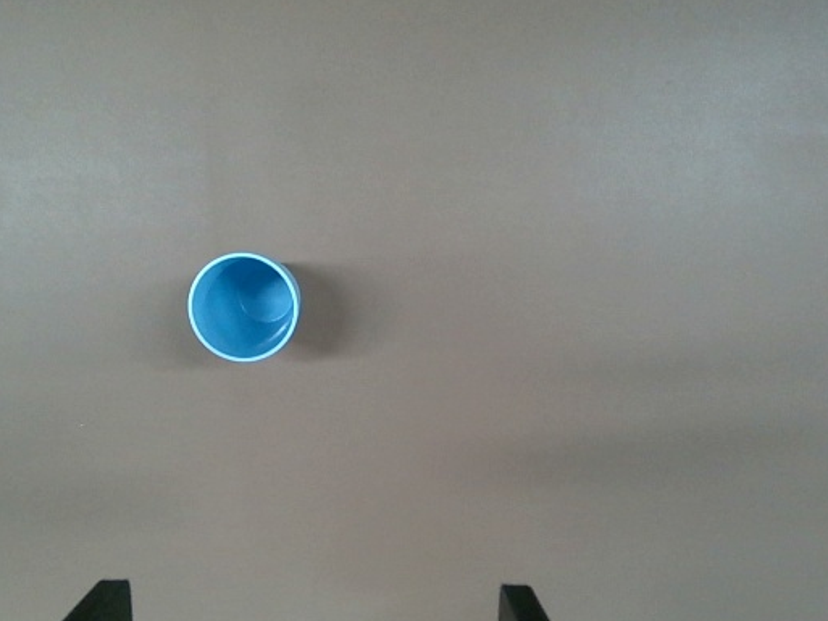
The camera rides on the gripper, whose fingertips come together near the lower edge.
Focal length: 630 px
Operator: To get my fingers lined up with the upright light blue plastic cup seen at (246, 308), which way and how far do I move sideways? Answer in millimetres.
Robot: 87 millimetres to the left.
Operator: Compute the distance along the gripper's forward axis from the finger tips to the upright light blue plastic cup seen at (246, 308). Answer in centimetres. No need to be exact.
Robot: ~39 centimetres.
